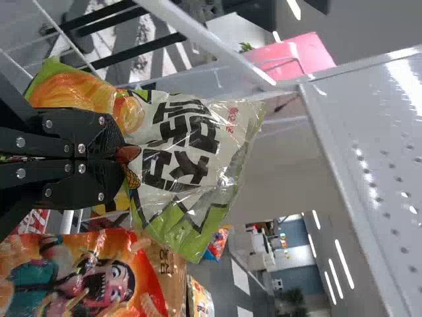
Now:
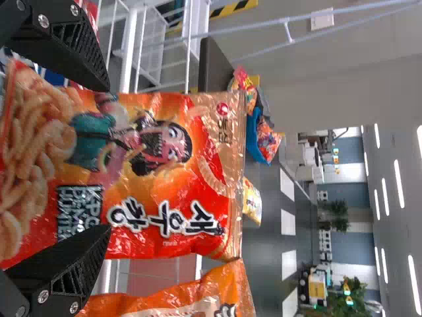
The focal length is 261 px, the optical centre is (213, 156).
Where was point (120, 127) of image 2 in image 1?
[63, 274]
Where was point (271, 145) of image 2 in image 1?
[218, 241]
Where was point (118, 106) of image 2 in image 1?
[62, 249]
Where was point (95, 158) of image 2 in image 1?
[33, 313]
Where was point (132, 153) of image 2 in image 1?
[74, 301]
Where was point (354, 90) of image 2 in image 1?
[286, 183]
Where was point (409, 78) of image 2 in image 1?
[327, 172]
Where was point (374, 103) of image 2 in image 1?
[305, 193]
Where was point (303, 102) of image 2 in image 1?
[244, 196]
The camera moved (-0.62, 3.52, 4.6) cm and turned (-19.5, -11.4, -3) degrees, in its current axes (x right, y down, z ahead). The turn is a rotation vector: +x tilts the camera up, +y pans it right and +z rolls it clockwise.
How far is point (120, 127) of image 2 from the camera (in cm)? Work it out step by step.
In image 1: (63, 274)
Lens distortion: small
Without the rotation = (63, 274) rotated by (19.5, 11.4, 3) degrees = (132, 167)
Parallax in y = 167 − 127 = 40 px
Pixels from centre = 167 − 156 = 11 px
Depth = (focal length × move down − pixels from centre × move ahead) / parallax = (261 × 3.52 − 11 × 4.6) / 40 = (918.72 − 50.6) / 40 = 868.12 / 40 = 21.7 cm
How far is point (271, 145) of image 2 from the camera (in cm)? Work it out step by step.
In image 1: (218, 241)
Lens distortion: small
Without the rotation = (218, 241) rotated by (19.5, 11.4, 3) degrees = (268, 151)
Parallax in y = 151 − 145 = 6 px, too small to triangulate
Depth ≈ 136.1 cm
